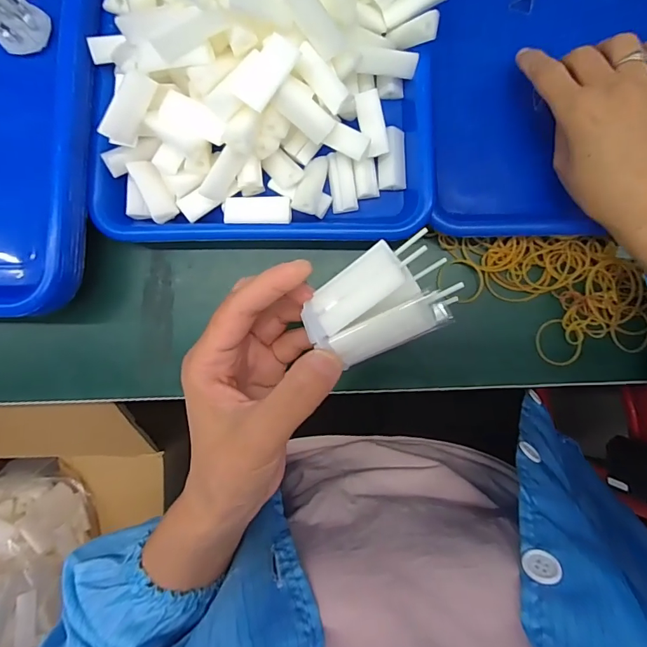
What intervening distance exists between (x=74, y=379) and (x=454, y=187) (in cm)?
31.9

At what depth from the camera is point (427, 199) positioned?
0.937ft

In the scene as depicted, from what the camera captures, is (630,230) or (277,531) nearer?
(630,230)

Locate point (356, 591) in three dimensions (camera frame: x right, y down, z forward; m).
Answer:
(0.019, 0.142, 0.261)

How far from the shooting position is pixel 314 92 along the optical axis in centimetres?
26.7

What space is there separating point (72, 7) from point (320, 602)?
41.4 centimetres

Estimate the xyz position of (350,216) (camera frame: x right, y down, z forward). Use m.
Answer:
(0.021, -0.084, 0.310)

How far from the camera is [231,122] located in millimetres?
257

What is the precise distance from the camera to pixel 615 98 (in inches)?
9.02

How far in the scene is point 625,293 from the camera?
1.010ft

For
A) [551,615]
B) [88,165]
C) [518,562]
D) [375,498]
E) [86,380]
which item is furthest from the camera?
[375,498]

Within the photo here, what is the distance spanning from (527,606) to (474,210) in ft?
0.789

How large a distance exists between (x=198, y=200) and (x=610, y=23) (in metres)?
0.356

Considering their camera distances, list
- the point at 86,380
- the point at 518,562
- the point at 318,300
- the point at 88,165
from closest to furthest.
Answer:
the point at 318,300, the point at 518,562, the point at 88,165, the point at 86,380

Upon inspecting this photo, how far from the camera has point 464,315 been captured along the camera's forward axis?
354 mm

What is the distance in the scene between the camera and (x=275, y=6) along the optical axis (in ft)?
0.748

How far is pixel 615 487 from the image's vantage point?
0.644 meters

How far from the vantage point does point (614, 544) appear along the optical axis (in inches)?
12.91

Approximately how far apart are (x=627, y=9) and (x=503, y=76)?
124 millimetres

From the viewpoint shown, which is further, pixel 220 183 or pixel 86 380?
pixel 86 380

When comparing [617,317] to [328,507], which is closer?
[617,317]

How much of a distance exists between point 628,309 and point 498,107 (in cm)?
17.9

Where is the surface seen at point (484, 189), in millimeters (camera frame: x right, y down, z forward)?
(123, -105, 307)
